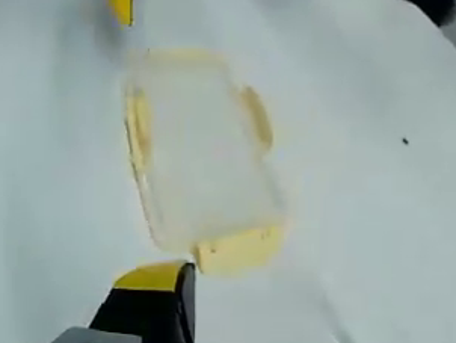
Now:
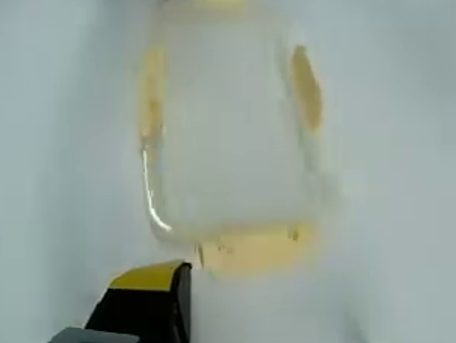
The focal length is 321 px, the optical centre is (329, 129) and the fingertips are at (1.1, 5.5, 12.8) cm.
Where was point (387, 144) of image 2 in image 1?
[332, 156]
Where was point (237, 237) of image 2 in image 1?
[220, 240]
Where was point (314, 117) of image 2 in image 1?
[267, 138]
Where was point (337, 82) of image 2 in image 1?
[282, 107]
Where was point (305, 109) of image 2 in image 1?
[260, 133]
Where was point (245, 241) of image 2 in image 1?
[225, 241]
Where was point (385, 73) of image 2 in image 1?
[324, 98]
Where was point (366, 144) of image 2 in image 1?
[314, 158]
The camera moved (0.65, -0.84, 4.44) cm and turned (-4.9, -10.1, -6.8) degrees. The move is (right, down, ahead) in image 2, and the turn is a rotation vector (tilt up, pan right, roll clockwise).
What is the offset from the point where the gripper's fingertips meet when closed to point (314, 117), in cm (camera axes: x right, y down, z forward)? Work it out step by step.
Match in image 1: (267, 138)
Lens distortion: too large to triangulate
Estimated depth ≈ 20.0 cm
Right of the camera = (x - centre x) · depth / focal length = (314 - 329) · 20.0 / 321 = -0.9 cm
Down from the camera = (y - centre y) · depth / focal length = (117 - 129) · 20.0 / 321 = -0.7 cm
From the fingertips = (right, down, depth) - fingertips = (-0.9, -0.7, 20.0) - (1.1, 5.5, 12.8) = (-2.0, -6.2, 7.2) cm
Would closing now pinch that exact spot? no
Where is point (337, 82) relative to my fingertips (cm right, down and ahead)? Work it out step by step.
Match in image 1: (282, 107)
Lens distortion: small
Without the rotation = (282, 107) rotated by (4.9, 10.1, 6.8) degrees = (343, 77)
Disparity in x = 343 - 337 = 6 px, too small to triangulate
Estimated depth ≈ 26.2 cm
Right of the camera = (x - centre x) · depth / focal length = (337 - 329) · 26.2 / 321 = 0.7 cm
Down from the camera = (y - centre y) · depth / focal length = (82 - 129) · 26.2 / 321 = -3.8 cm
From the fingertips = (right, down, depth) - fingertips = (0.7, -3.8, 26.2) - (1.1, 5.5, 12.8) = (-0.4, -9.3, 13.4) cm
Would closing now pinch that exact spot? no
